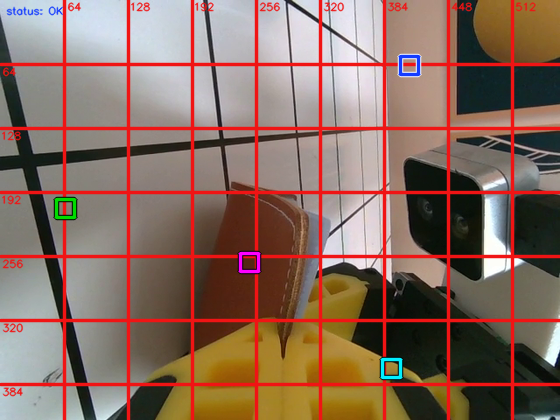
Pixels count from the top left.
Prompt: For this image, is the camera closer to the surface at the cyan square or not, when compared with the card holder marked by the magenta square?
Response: yes

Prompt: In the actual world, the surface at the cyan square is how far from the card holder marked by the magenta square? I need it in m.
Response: 0.068 metres

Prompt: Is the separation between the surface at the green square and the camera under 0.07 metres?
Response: no

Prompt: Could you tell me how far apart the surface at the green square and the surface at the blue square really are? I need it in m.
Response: 0.657 metres

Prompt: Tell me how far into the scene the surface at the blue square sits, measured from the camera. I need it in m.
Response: 0.629 metres

